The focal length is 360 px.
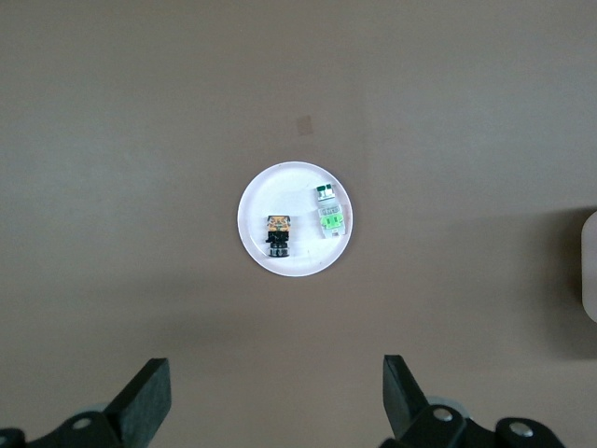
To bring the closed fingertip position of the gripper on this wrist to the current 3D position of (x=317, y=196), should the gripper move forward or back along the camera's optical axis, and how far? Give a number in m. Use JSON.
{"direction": "forward", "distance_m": 0.427}

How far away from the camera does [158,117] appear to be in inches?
23.10

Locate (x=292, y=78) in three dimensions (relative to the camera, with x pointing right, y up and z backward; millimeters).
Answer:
(-14, 239, -577)

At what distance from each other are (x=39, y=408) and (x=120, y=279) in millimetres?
279

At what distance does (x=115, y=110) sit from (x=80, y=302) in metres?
0.33

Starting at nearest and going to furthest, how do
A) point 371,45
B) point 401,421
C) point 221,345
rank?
point 401,421, point 371,45, point 221,345

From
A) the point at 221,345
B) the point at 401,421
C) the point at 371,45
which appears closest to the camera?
the point at 401,421

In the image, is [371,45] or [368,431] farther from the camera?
[368,431]

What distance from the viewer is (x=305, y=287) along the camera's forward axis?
606mm

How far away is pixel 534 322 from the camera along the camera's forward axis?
1.975ft

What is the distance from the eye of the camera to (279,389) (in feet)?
2.04

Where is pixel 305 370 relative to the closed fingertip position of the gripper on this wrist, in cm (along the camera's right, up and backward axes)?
(1.7, -18.1, -45.3)

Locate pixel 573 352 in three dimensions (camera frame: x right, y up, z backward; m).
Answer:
(0.459, -0.210, -0.605)

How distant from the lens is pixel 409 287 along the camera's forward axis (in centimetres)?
60.1

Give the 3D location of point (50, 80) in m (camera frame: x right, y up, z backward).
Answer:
(-0.410, 0.241, -0.586)

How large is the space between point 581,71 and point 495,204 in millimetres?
244

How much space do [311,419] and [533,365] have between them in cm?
39.0

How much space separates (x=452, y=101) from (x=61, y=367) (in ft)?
2.63

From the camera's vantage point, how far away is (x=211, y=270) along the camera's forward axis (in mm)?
607

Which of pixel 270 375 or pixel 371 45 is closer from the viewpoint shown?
pixel 371 45

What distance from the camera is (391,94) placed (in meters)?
0.57

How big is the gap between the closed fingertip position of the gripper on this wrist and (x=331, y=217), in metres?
0.41

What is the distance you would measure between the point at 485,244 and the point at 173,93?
56.5 centimetres

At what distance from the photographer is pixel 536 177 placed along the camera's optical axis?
22.90 inches

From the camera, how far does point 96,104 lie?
58.7 cm

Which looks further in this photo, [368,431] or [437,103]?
[368,431]

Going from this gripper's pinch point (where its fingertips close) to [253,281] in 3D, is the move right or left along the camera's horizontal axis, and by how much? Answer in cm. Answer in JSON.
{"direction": "left", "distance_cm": 7.0}
